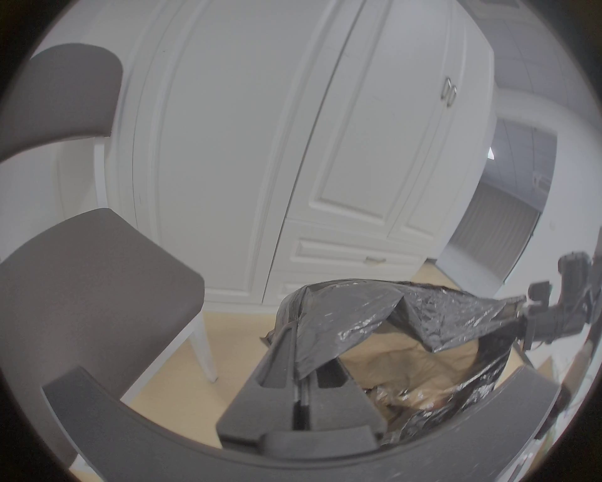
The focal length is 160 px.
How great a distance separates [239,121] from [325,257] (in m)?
0.452

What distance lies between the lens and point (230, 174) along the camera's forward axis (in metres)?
0.332

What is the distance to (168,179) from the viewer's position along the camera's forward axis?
0.294 metres

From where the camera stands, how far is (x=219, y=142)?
288mm

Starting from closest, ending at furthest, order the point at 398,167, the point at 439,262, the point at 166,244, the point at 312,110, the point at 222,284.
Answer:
the point at 312,110
the point at 166,244
the point at 398,167
the point at 222,284
the point at 439,262

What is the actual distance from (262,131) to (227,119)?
0.261 feet

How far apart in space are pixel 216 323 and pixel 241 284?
21.0 cm

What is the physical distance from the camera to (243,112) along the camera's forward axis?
0.881 ft

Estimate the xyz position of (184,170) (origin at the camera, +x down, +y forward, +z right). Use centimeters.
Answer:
(-15.8, 29.6, -25.9)

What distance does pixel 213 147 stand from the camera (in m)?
0.291

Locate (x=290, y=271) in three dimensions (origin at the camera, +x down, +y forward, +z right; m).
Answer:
(0.102, 0.535, -0.034)

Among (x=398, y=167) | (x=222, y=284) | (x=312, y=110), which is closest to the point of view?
(x=312, y=110)

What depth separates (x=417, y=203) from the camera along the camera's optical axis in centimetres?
52.3

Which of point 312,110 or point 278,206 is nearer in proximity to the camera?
point 312,110

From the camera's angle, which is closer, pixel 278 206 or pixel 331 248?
pixel 278 206

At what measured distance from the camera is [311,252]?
512 millimetres

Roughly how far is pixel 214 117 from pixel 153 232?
0.329m

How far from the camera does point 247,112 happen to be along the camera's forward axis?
0.270 meters

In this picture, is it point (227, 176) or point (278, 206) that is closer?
point (227, 176)

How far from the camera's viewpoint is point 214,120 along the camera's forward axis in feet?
0.853

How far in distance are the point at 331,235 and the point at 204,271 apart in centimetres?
41.1

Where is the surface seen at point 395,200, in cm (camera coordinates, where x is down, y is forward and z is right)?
(-13.8, 48.8, 31.9)

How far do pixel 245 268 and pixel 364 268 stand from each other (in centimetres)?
45.8
